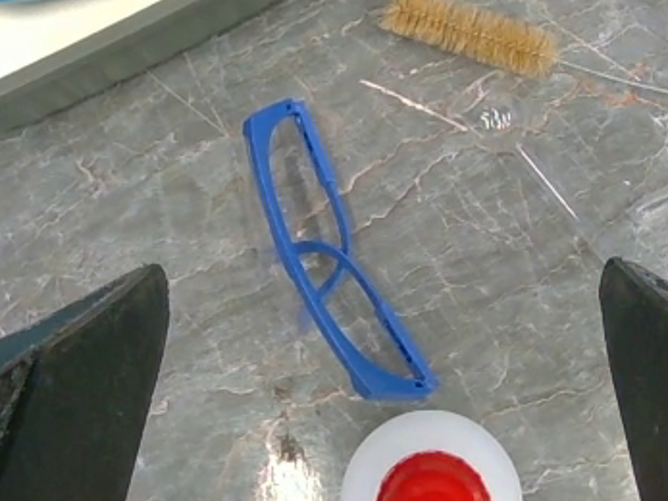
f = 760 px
**Question:** What's the camera's distance to pixel (108,41)?
**Answer:** 34.1 cm

**Question:** How far does pixel (76,500) lie from the point of view of this shot?
**Answer:** 11.3 cm

**Question:** Pixel (476,324) — depth?
**Answer:** 35.3 cm

